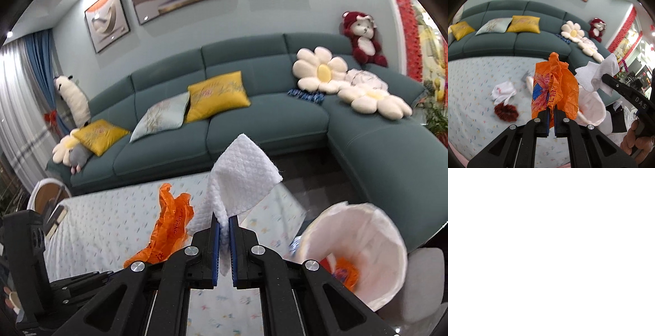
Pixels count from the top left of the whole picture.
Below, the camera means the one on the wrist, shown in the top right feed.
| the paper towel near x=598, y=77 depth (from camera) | 13 cm |
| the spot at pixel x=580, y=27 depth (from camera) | 124 cm |
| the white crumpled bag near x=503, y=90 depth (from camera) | 27 cm |
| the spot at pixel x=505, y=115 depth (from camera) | 22 cm |
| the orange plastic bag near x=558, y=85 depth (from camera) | 13 cm |
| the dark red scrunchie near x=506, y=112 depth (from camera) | 23 cm |
